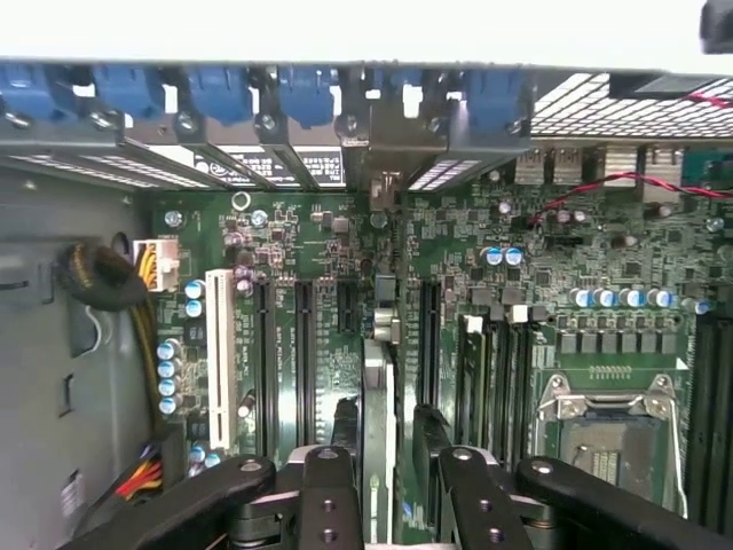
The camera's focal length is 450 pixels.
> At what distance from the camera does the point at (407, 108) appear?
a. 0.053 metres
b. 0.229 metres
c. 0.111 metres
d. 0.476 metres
c
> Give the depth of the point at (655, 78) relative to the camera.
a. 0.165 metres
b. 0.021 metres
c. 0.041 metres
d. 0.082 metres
d
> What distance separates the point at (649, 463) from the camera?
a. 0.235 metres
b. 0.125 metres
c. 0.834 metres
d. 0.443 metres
a
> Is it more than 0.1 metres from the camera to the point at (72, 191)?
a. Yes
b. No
a
